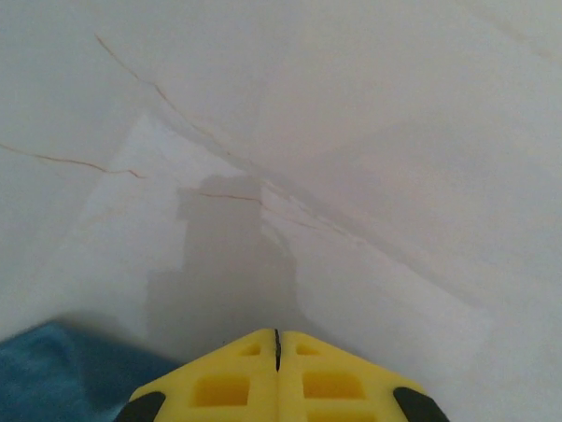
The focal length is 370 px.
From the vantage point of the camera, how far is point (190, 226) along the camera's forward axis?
12.6 cm

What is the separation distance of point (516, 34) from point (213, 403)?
168mm

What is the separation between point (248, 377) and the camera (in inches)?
2.77

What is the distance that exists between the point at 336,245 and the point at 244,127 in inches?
2.12

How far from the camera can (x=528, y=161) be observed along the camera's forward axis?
5.79 inches

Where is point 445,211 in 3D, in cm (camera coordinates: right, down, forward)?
(6.3, 0.0, 14.2)

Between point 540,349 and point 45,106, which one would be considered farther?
point 540,349

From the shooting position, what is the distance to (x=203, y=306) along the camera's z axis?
127 millimetres

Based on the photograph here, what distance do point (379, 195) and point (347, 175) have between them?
0.01 meters

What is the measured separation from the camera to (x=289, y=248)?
0.13 meters

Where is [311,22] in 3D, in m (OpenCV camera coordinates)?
(0.011, -0.068, 0.132)

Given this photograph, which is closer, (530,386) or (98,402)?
(98,402)

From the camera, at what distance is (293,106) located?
132 millimetres

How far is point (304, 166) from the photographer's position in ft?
0.43

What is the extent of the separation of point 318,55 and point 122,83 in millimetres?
69

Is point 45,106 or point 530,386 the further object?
point 530,386

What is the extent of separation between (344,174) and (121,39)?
90mm

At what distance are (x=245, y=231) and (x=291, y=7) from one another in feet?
0.27

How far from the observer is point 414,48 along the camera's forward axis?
139 mm

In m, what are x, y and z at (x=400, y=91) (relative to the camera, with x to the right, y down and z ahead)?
(0.045, -0.045, 0.138)

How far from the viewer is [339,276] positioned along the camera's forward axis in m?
0.14
